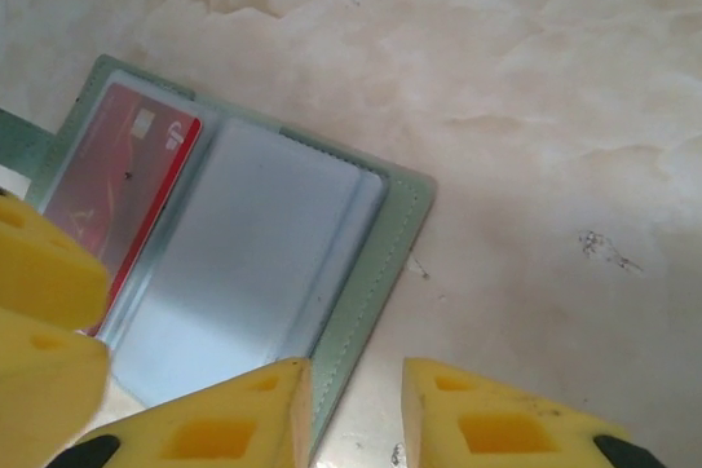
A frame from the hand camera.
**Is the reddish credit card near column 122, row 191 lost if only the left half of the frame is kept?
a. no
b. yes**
a.

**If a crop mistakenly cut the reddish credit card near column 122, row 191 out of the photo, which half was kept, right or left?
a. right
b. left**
a.

